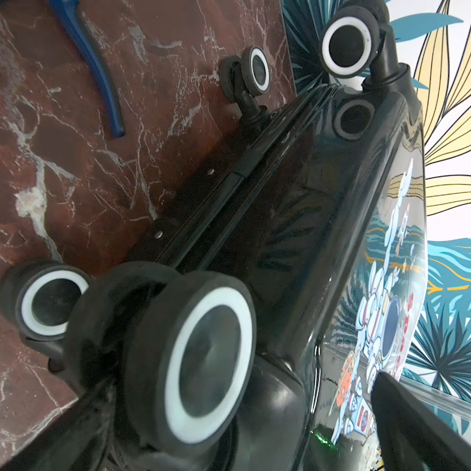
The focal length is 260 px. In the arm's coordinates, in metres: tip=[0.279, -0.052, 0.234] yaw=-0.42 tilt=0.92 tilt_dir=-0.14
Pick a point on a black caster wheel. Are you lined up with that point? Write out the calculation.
Black caster wheel: at (40, 290)
Spot straight below the gripper: (64, 266)
Error right in the picture ≈ -0.017 m
Error up in the picture ≈ -0.012 m
Picture right, in the arm's axes = (cos(yaw), sin(yaw)) = (cos(-0.42), sin(-0.42)) = (0.913, -0.408)
Picture up, in the arm's axes = (-sin(yaw), cos(yaw)) = (0.408, 0.913)
Move = error right · picture right + error up · picture up = -0.017 · (0.913, -0.408) + (-0.012) · (0.408, 0.913) = (-0.020, -0.004) m
New position = tip + move = (0.279, -0.052) + (-0.020, -0.004) = (0.259, -0.056) m
Distance to move = √((-0.020)² + (-0.004)²) = 0.02040 m
Lined up (within 0.02 m)? 0.02040 ≥ 0.02, so no
